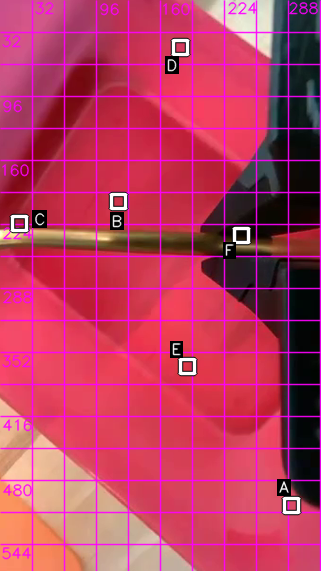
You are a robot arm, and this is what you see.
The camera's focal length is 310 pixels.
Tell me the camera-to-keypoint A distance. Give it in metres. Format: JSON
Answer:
{"answer_m": 0.157}
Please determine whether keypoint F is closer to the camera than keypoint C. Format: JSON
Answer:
{"answer": true}
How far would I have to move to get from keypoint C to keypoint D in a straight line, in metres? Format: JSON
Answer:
{"answer_m": 0.116}
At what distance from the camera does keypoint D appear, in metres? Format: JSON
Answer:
{"answer_m": 0.140}
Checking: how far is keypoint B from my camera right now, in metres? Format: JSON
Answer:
{"answer_m": 0.153}
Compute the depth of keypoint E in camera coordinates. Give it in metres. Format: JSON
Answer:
{"answer_m": 0.158}
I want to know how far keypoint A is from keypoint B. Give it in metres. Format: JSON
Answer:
{"answer_m": 0.177}
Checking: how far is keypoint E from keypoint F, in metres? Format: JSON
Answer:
{"answer_m": 0.093}
